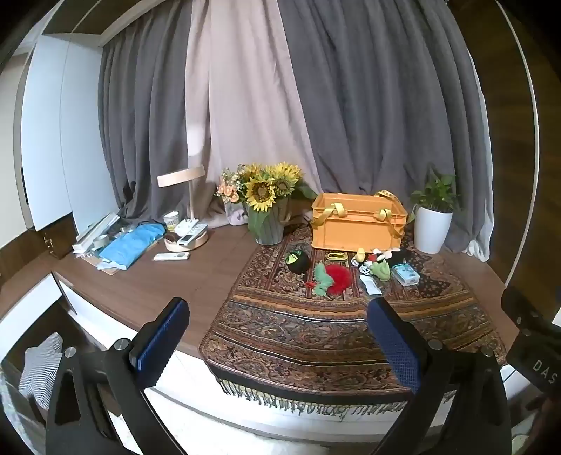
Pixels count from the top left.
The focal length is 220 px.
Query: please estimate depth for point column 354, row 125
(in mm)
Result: Maybe 634 millimeters.
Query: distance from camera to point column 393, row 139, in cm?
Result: Depth: 59.1 centimeters.
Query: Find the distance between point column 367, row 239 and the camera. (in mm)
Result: 629 millimeters or so.
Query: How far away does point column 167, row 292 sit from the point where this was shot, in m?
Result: I'd say 0.528 meters.
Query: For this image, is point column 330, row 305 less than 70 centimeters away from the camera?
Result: Yes.
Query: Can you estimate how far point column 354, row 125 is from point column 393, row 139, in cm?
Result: Best guess: 14.2 centimeters.
